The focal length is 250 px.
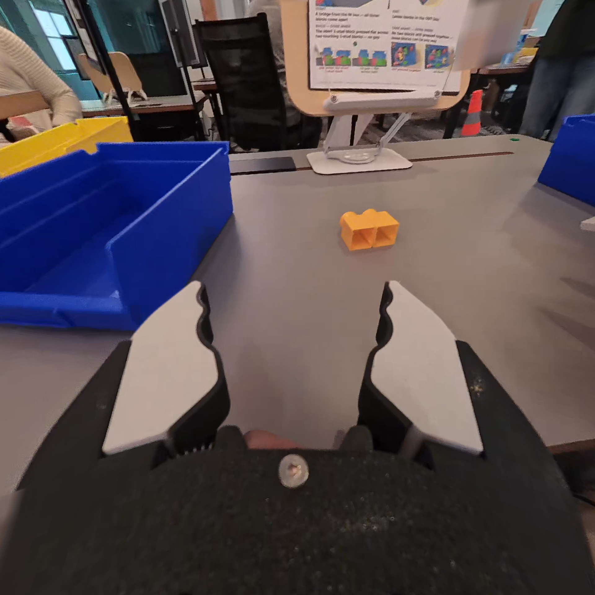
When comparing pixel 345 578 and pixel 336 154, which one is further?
pixel 336 154

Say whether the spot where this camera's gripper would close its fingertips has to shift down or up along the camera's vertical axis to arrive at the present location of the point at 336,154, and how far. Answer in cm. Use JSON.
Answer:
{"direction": "up", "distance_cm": 34.9}

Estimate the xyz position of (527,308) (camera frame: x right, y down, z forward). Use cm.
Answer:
(23.2, 1.1, 25.1)

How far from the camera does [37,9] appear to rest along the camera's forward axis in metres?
4.239

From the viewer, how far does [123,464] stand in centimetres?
5.4

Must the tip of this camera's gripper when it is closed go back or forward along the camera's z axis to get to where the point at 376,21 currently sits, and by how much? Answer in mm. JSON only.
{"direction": "forward", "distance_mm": 283}

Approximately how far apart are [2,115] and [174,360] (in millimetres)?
741

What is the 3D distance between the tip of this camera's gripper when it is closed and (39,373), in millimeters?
245

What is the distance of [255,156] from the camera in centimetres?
67.2

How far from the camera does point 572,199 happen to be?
0.423 metres

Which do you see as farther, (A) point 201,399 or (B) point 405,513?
(A) point 201,399

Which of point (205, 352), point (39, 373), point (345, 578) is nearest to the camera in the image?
point (345, 578)

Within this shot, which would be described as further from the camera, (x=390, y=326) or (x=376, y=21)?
(x=376, y=21)

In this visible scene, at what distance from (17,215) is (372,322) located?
16.23 inches

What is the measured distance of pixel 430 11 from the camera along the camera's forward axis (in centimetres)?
43.1

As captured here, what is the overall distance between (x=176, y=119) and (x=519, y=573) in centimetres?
275.4

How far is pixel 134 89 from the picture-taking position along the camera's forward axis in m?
1.944

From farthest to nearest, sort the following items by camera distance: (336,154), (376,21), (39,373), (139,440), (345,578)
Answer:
1. (336,154)
2. (376,21)
3. (39,373)
4. (139,440)
5. (345,578)

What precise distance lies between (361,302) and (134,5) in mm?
6139

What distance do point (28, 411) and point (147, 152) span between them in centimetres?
36.7

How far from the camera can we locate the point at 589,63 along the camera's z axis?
136.0cm

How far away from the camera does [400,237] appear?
355 mm

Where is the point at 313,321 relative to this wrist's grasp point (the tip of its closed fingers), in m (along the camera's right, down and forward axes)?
(0.017, 0.034, 0.106)

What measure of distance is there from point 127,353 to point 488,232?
1.455 ft

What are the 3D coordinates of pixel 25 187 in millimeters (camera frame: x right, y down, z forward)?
(-320, -129, 294)

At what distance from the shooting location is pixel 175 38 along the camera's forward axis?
1553 millimetres

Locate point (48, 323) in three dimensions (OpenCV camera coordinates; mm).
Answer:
(-217, 23, 217)
